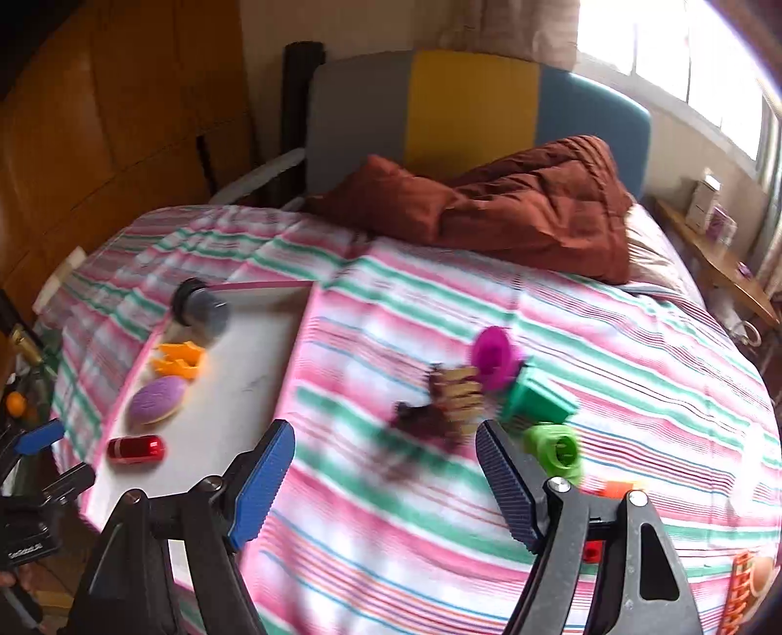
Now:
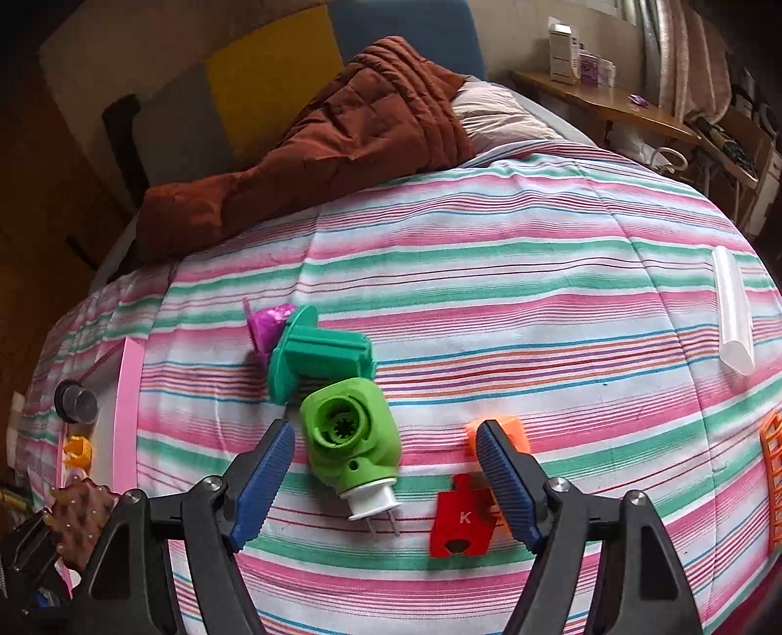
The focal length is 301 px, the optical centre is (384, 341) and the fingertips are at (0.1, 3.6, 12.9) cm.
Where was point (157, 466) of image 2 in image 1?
[332, 428]
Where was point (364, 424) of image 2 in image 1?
[579, 458]
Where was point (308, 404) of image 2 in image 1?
[543, 432]
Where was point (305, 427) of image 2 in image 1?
[533, 446]
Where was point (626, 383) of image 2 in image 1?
[679, 488]
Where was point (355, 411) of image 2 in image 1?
[572, 449]
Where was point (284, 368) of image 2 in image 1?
[520, 397]
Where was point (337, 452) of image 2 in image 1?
[559, 472]
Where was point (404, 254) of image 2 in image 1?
[584, 346]
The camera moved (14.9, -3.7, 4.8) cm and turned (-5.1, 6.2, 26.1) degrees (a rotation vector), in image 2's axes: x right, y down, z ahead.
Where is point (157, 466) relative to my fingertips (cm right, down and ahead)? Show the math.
Same point in image 1: (332, 428)
Lens distortion: too large to triangulate
Depth ≈ 17.8 cm
Right of the camera ≈ -18.6 cm
Down from the camera ≈ 10.3 cm
From the fingertips = (right, down, depth) - fingertips = (-18.6, 10.3, 17.8) - (0.1, 3.6, 12.9) = (-18.7, 6.7, 4.9) cm
If I closed now, would that point be between the fingertips? no
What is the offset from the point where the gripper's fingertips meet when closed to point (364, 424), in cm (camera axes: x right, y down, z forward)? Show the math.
Same point in image 1: (579, 458)
Lens distortion: too large to triangulate
Depth ≈ 14.1 cm
Right of the camera = (x - centre x) · depth / focal length = (364 - 384) · 14.1 / 301 = -0.9 cm
Down from the camera = (y - centre y) · depth / focal length = (424 - 341) · 14.1 / 301 = 3.9 cm
From the fingertips = (right, down, depth) - fingertips = (-0.9, 3.9, 14.1) - (0.1, 3.6, 12.9) = (-1.0, 0.3, 1.2) cm
If I closed now, would that point be between the fingertips? maybe
